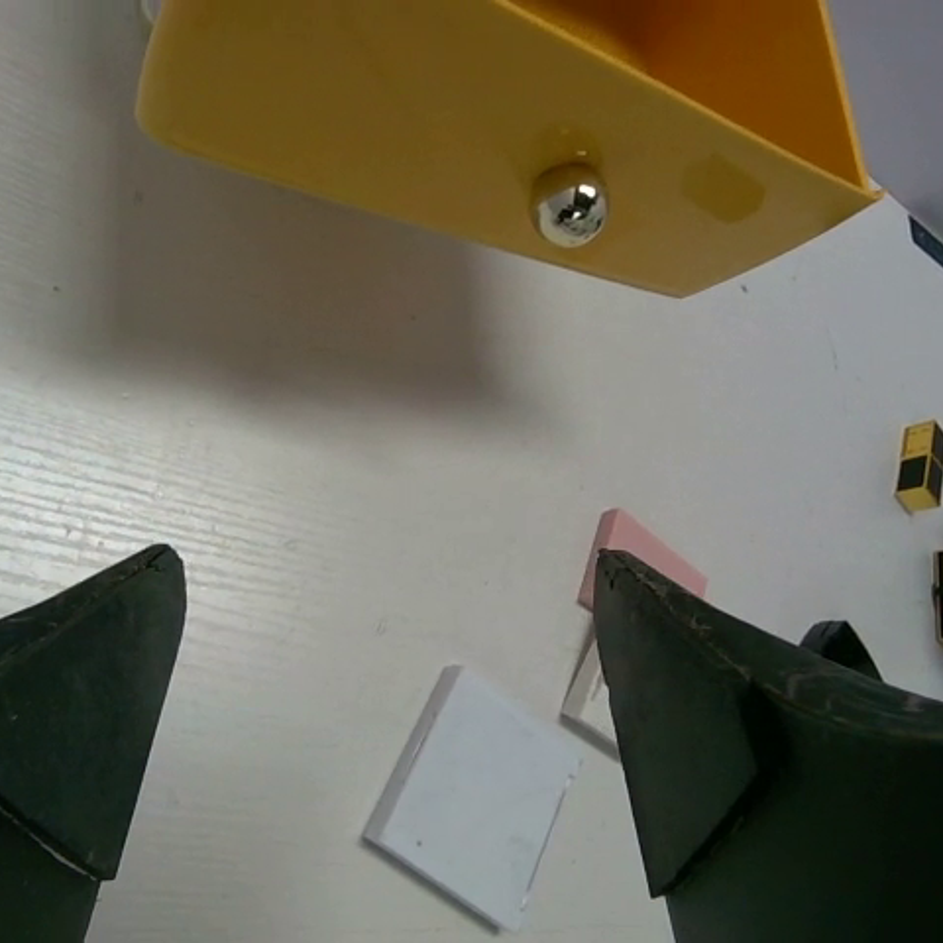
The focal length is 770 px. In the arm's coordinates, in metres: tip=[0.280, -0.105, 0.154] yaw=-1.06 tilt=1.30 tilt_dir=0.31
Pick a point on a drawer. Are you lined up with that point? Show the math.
Drawer: at (391, 101)
Going straight down, the gripper lands at: (154, 644)
Gap right in the picture: about -0.003 m
Gap up in the picture: about 0.114 m
Picture right, in the arm's axes = (cos(yaw), sin(yaw)) = (cos(-1.06), sin(-1.06)) = (0.489, -0.872)
Picture up, in the arm's axes = (-sin(yaw), cos(yaw)) = (0.872, 0.489)
Move = gap right * picture right + gap up * picture up = -0.003 * (0.489, -0.872) + 0.114 * (0.872, 0.489) = (0.098, 0.058) m
Goal = tip + move = (0.280, -0.105) + (0.098, 0.058) = (0.378, -0.047) m
Distance to move = sqrt(0.098^2 + 0.058^2) = 0.114 m
Lined up (within 0.02 m)? 0.114 >= 0.02, so no
